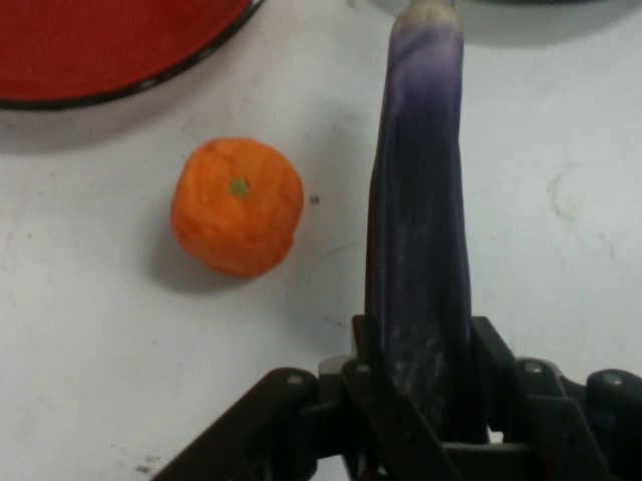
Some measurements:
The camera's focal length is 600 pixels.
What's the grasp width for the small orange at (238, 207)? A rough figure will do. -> 2 in
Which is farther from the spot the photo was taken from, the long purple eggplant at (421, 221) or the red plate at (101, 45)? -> The red plate
